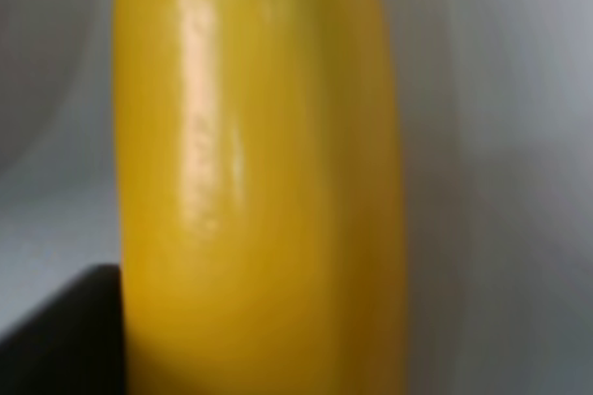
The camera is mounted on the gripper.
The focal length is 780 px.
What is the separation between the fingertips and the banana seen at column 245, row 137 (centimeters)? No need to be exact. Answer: 5 centimeters.
